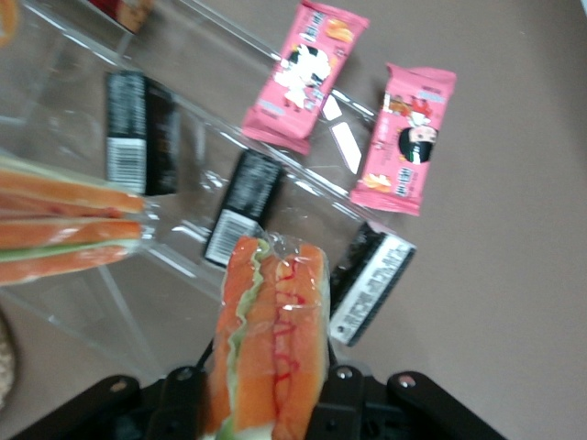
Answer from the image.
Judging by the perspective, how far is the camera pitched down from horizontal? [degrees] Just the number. 83
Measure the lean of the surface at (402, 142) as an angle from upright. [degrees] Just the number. 87
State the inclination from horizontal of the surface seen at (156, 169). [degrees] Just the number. 82
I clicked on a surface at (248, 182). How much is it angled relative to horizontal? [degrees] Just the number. 2
